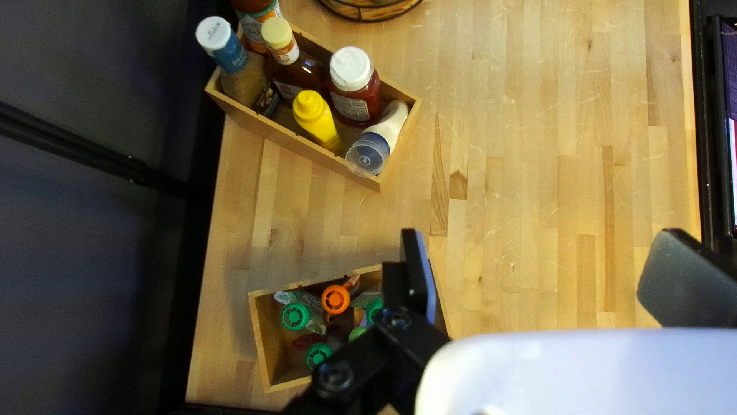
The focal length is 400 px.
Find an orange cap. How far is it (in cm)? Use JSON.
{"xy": [336, 297], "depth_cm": 45.8}
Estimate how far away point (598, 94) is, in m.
0.657
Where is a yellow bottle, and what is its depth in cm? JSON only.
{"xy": [313, 115], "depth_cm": 52.3}
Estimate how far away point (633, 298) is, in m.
0.602
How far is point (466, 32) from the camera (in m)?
0.686
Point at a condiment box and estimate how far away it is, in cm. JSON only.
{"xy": [280, 130], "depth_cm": 57.2}
